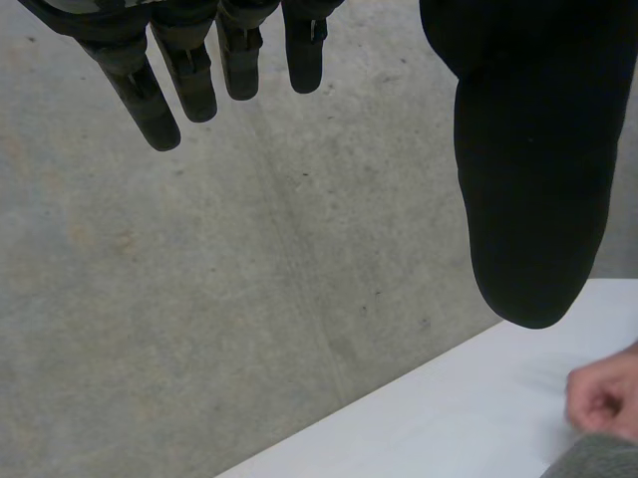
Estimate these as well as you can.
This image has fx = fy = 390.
Looking at point column 612, row 284 and point column 466, row 417, the one further back is point column 612, row 284.
Between point column 349, row 331 and point column 156, row 261, the one lying at greater depth is point column 349, row 331.
From the lens, point column 242, row 136 is about 689 mm away.
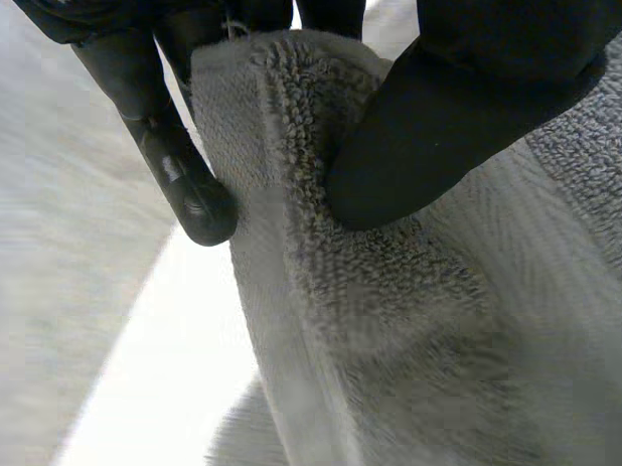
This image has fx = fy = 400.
Looking at point column 165, row 444 and point column 172, row 244, the one further back is point column 172, row 244.
From the lens, point column 17, row 366 is about 482 mm away.
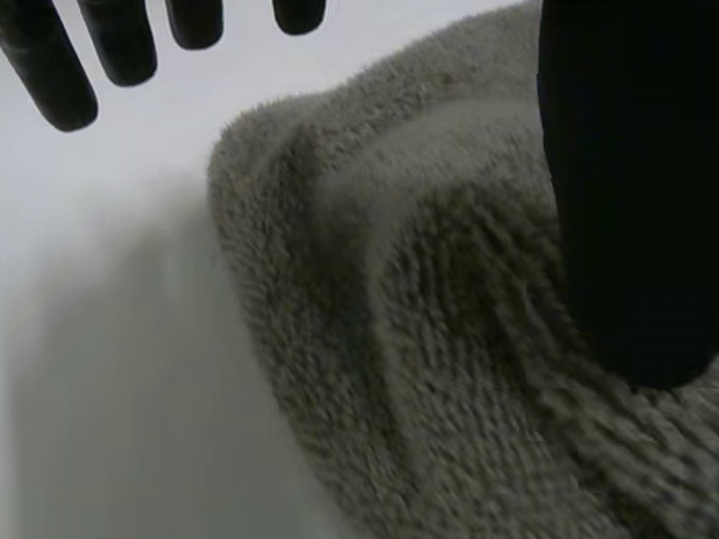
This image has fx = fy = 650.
Looking at point column 138, row 325 and point column 104, row 177, the one further back is point column 104, row 177.
From the lens, point column 154, row 515 is about 230 mm away.
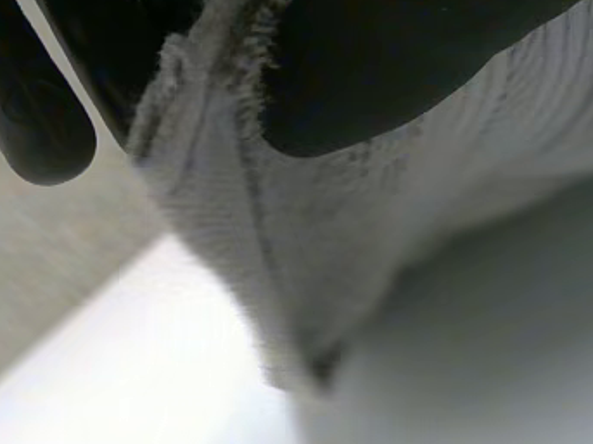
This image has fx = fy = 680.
Looking at point column 16, row 182 and point column 241, row 334, the one further back is point column 16, row 182.
From the lens, point column 92, row 304 is about 675 mm away.
